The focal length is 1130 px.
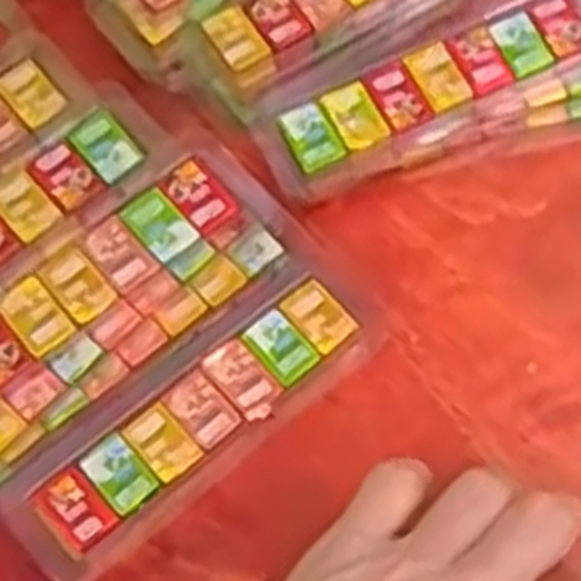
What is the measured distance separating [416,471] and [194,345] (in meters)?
0.104

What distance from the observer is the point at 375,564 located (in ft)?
1.066

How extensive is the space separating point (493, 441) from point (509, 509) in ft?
0.212

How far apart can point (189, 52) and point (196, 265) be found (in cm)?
9.5

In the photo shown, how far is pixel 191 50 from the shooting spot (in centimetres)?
45.2

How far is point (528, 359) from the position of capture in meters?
0.402

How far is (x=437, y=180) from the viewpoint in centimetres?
43.5

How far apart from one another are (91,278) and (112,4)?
12.3 centimetres

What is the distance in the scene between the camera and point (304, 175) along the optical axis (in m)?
0.409

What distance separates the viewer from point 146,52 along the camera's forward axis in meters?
0.454

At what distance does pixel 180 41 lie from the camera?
45.2cm

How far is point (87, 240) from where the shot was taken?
0.403 metres

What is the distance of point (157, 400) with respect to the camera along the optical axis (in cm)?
39.6

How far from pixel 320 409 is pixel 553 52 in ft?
0.517

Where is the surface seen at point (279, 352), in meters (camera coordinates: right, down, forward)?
(-0.003, 0.022, 0.396)

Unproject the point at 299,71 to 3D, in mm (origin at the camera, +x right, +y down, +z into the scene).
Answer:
(4, -84, 443)

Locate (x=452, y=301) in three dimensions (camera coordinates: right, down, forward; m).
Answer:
(0.060, 0.004, 0.415)
